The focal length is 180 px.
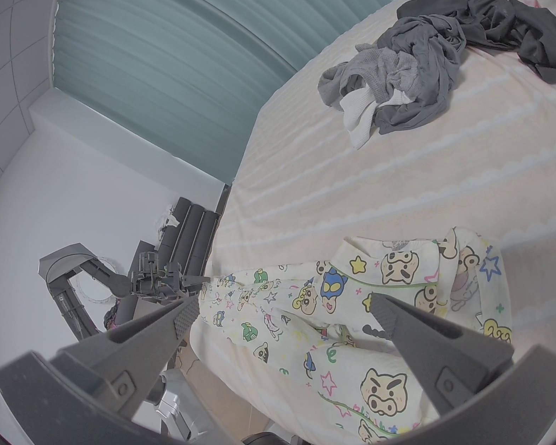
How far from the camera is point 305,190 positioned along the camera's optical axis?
1.321ft

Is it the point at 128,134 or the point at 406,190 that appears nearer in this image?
the point at 406,190

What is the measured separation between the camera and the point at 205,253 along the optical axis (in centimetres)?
203.1

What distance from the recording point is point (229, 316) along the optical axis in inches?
15.28

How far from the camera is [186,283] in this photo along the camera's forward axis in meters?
0.450

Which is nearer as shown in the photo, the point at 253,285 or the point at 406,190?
the point at 406,190

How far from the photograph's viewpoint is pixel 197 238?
2.028m

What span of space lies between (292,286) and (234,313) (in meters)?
0.184

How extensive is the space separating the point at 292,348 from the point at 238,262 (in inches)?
12.12

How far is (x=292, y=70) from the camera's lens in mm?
1104

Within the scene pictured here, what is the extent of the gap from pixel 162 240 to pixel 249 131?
1469 mm

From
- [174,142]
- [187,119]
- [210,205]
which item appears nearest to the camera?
[187,119]

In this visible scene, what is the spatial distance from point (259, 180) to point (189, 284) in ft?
1.315

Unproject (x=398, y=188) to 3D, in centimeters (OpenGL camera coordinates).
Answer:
(17.4, 4.7, -23.2)

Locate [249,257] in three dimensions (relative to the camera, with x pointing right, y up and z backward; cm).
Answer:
(-7.4, -9.1, -47.5)

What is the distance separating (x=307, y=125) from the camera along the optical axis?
51.9cm

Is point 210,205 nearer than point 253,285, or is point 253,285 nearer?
point 253,285

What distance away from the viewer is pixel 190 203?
81.97 inches

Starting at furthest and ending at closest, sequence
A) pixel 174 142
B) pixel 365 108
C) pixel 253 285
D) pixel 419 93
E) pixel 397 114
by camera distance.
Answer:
pixel 174 142, pixel 253 285, pixel 365 108, pixel 397 114, pixel 419 93

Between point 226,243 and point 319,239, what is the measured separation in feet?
1.362

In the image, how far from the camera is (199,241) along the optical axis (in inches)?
79.84

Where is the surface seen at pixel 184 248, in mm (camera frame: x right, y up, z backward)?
(-1040, -298, -1909)

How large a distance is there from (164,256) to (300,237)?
1.896m
